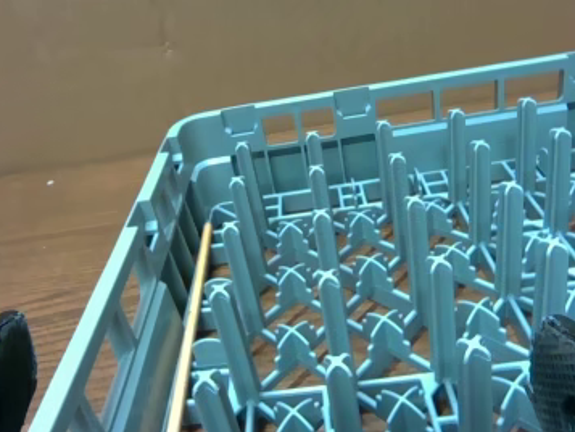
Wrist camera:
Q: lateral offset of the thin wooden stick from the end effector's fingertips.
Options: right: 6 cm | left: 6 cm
left: 6 cm
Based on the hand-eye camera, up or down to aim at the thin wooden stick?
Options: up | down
down
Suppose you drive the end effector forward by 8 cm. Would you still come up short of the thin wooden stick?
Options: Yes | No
Yes
